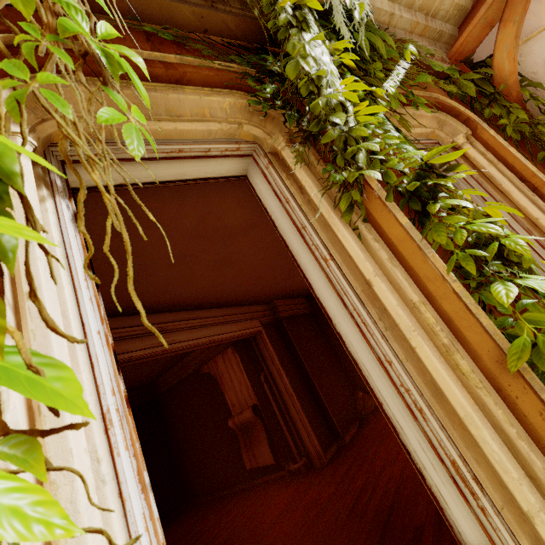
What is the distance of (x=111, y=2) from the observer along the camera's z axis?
1.43 m

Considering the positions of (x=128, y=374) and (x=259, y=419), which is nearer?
(x=259, y=419)

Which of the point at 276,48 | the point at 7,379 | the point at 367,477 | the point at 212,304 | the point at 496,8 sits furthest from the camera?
the point at 212,304

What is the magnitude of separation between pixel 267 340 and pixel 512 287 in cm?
602

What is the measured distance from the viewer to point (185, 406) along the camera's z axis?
8.59 m

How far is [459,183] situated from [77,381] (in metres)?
3.37

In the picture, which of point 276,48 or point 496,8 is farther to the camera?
point 496,8

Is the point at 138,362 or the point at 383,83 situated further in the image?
the point at 138,362

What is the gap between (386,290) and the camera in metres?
1.30

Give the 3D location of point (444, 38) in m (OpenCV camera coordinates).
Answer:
(1.99, -2.69, 3.14)

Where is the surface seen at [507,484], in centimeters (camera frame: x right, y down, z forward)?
(88, 80, 103)

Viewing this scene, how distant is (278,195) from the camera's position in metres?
1.68

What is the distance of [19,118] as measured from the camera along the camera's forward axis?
1.88 feet

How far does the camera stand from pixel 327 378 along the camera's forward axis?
294 inches

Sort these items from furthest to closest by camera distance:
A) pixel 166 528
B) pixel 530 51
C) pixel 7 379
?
pixel 166 528
pixel 530 51
pixel 7 379

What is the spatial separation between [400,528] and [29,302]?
3.92m

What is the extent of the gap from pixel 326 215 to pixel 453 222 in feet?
1.94

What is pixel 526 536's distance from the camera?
1023 mm

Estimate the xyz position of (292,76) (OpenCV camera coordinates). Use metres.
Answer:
(0.11, -1.08, 1.50)

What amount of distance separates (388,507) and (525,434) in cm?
316

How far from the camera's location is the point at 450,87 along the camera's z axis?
8.46 feet

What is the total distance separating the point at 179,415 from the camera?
8.73m

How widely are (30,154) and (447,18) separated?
4.33m
